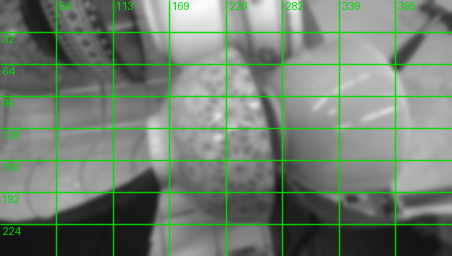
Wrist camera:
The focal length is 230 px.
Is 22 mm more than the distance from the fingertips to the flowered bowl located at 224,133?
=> No.
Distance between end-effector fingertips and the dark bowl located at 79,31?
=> 122 mm.
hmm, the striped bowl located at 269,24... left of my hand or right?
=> Right.
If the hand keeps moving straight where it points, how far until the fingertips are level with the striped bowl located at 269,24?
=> 97 mm.
